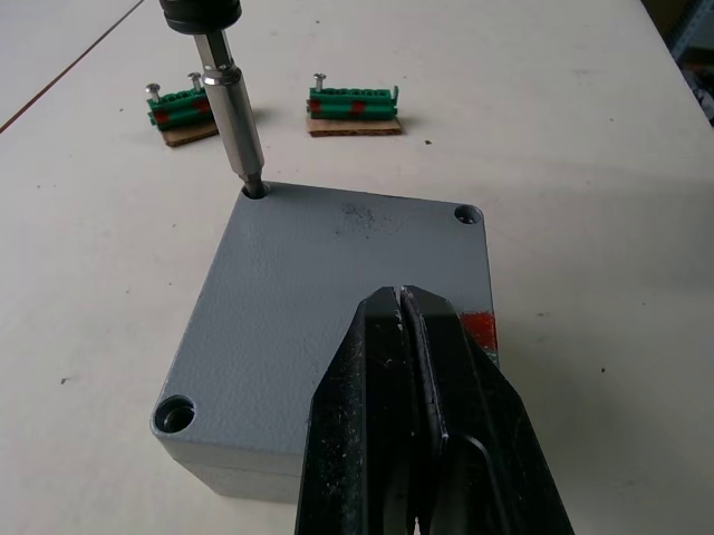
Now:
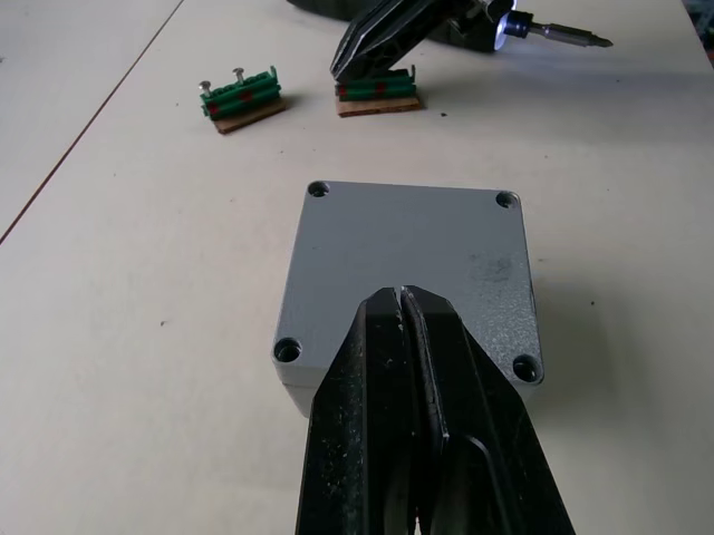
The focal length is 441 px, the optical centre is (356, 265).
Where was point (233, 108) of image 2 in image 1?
[186, 118]
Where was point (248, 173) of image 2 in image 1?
[196, 194]
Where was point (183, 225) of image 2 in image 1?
[108, 253]
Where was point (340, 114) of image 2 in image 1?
[311, 132]
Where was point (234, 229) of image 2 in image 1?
[172, 260]
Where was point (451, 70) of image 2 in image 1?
[436, 95]
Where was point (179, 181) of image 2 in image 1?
[110, 198]
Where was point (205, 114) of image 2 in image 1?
[152, 122]
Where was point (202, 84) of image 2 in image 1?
[150, 86]
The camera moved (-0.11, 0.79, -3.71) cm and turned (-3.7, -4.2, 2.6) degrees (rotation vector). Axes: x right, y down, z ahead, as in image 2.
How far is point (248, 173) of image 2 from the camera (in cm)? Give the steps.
In image 1: (196, 194)
Lens distortion: small
With the camera's turn undone = (196, 194) rotated by (3.7, 4.2, -2.6) degrees = (226, 173)
Parallax in x = 226 - 248 = -22 px
Pixels from centre = 226 - 356 = -130 px
Depth = (focal length * move right - pixels from centre * move ahead) / parallax = (441 * (-0.11) - (-130) * (-3.71)) / (-22) = (-48.51 - 482.3) / (-22) = -530.81 / (-22) = 24.1 cm
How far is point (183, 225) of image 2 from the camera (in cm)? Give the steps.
In image 1: (108, 253)
Lens distortion: small
With the camera's turn undone = (108, 253) rotated by (3.7, 4.2, -2.6) degrees = (147, 236)
Parallax in x = 147 - 183 = -36 px
Pixels from centre = 147 - 356 = -209 px
Depth = (focal length * move right - pixels from centre * move ahead) / parallax = (441 * (-0.11) - (-209) * (-3.71)) / (-36) = (-48.51 - 775.39) / (-36) = -823.9 / (-36) = 22.9 cm
